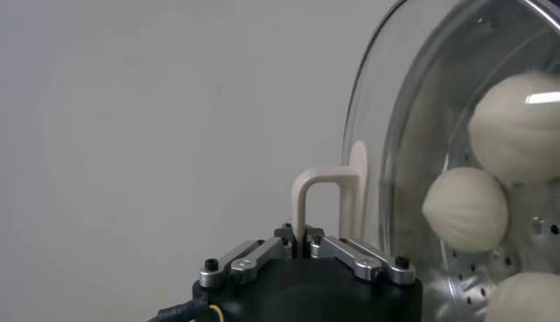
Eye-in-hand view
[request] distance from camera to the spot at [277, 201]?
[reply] Around 51.7 cm
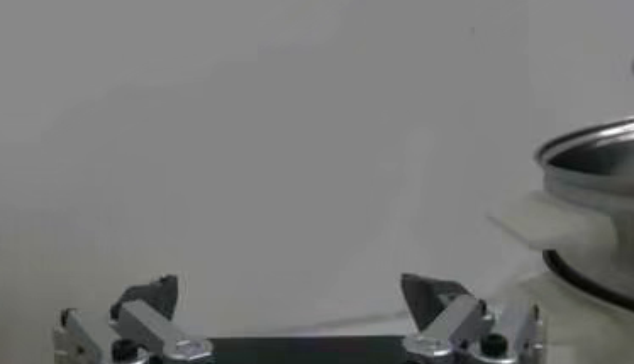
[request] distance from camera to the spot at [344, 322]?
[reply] Around 70.4 cm
